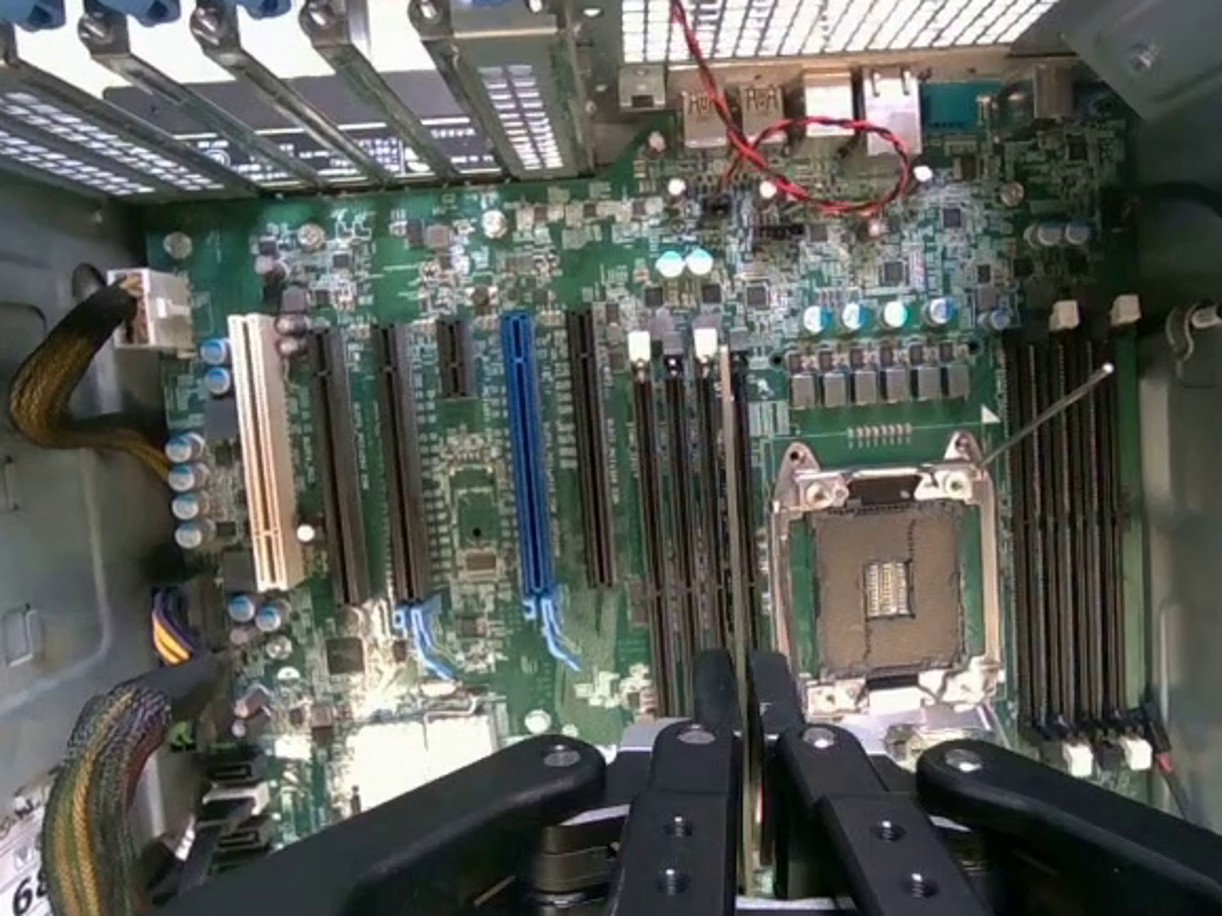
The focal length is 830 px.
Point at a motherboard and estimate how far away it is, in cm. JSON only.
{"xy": [528, 446], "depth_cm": 26.6}
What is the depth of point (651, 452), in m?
0.274
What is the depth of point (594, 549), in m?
0.270
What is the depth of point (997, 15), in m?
0.215
